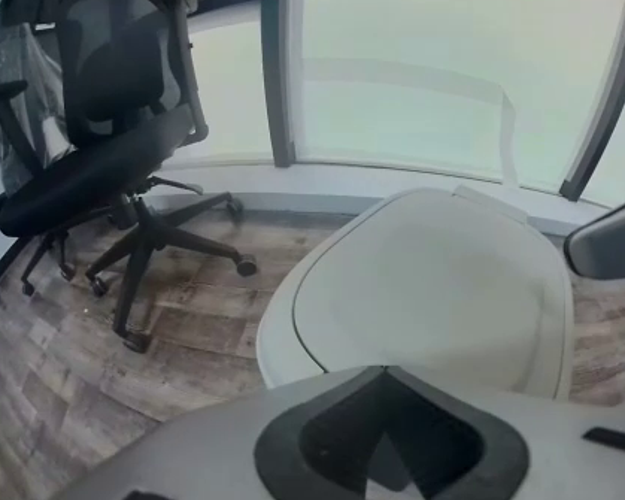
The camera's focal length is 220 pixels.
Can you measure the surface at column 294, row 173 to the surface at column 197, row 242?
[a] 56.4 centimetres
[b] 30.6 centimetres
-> a
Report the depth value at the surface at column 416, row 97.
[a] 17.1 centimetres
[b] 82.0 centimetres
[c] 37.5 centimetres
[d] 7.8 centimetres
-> b
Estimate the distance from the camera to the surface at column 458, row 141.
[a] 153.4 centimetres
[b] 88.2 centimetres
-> b
